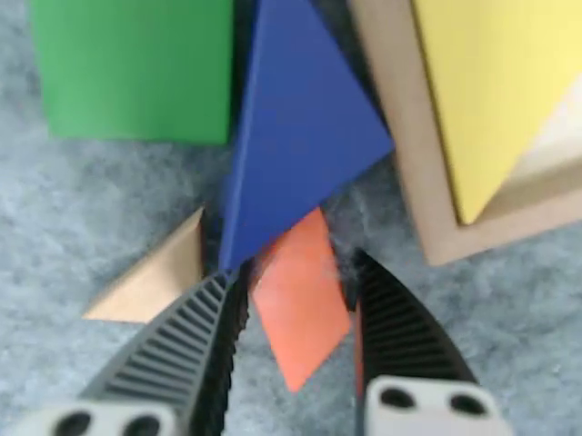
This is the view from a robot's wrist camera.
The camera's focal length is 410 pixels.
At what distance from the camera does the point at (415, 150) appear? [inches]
3.7 inches
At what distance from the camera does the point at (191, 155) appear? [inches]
4.0 inches
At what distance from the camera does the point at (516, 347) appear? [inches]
5.7 inches
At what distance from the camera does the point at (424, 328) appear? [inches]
3.7 inches
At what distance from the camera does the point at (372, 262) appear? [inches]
4.6 inches
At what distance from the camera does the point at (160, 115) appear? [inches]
3.3 inches
